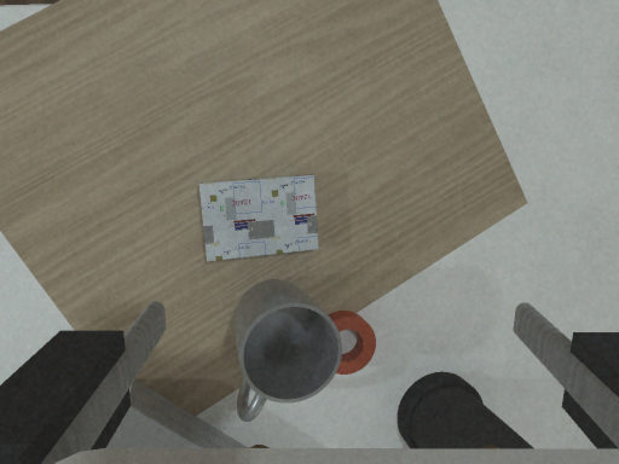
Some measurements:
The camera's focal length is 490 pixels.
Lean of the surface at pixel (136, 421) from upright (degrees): 90
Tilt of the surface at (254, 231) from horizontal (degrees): 0
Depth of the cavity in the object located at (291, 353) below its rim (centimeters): 8.8
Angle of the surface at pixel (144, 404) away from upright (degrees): 0
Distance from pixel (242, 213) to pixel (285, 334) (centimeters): 12.4
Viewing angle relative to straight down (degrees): 15
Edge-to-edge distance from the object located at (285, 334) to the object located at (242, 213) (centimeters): 2.5
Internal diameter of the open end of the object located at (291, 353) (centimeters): 7.3
